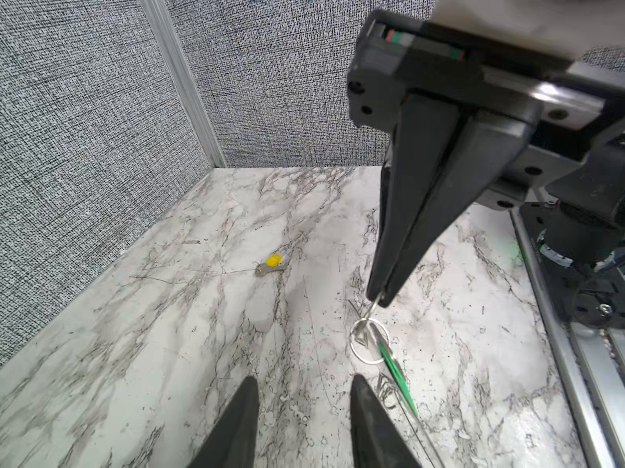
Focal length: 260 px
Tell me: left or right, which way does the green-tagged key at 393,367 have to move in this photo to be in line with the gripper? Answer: left
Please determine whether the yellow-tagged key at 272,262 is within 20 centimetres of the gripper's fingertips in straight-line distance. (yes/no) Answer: No
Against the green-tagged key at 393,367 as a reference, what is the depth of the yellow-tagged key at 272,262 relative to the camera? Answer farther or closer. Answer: farther
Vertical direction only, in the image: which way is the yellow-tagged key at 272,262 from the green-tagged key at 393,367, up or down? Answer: up
